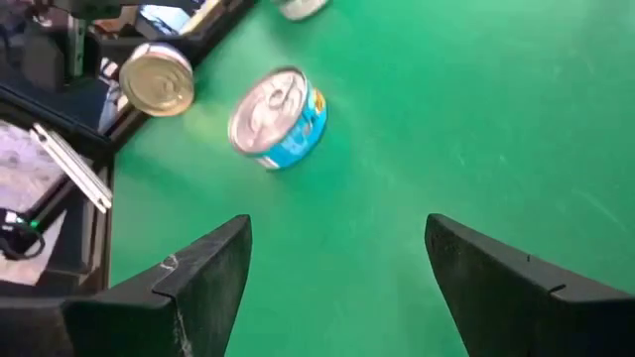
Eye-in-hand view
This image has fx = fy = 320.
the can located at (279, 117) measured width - 7.5 centimeters.
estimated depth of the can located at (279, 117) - 25.3 centimeters.
